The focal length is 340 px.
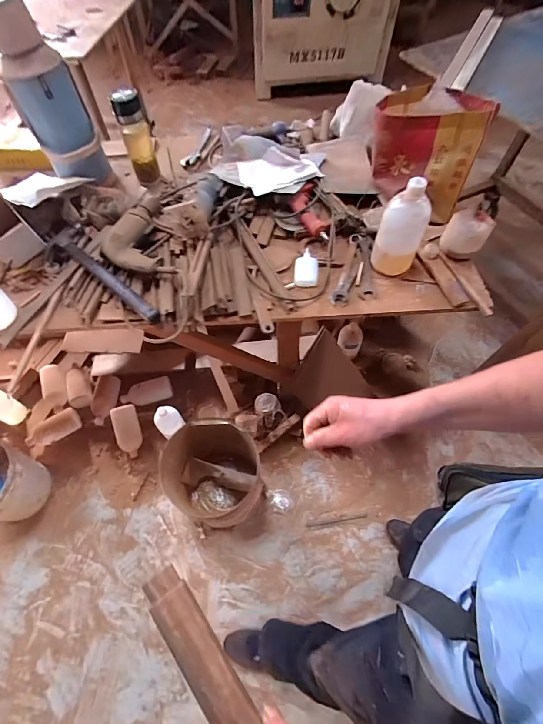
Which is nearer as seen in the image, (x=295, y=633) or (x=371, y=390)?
(x=295, y=633)

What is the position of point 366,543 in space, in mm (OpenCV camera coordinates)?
(319, 625, 1170)

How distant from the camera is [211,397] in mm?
1428

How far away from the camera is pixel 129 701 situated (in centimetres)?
93.5

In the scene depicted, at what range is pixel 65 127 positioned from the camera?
0.874 meters

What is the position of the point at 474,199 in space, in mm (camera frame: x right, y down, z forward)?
(1022, -824, 1875)

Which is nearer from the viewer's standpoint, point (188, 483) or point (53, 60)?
point (53, 60)

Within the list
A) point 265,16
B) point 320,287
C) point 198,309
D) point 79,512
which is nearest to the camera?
point 198,309

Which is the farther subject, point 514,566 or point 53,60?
point 53,60

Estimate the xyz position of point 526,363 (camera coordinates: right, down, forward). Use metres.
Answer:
(0.285, 0.004, 0.409)

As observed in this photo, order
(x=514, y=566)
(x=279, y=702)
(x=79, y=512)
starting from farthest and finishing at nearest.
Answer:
(x=79, y=512) → (x=279, y=702) → (x=514, y=566)

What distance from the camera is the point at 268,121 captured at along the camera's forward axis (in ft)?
7.896

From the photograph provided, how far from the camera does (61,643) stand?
1021 mm

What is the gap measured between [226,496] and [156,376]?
56.2cm

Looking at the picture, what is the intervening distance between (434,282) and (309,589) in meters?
1.001

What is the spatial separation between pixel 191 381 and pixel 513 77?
60.82 inches

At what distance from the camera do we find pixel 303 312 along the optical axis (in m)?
0.820

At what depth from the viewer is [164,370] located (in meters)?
1.426

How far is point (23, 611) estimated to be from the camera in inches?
41.61

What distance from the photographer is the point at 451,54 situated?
1253mm

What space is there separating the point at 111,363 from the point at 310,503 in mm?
1046

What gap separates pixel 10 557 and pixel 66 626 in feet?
1.073

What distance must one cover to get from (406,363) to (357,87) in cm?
96.7
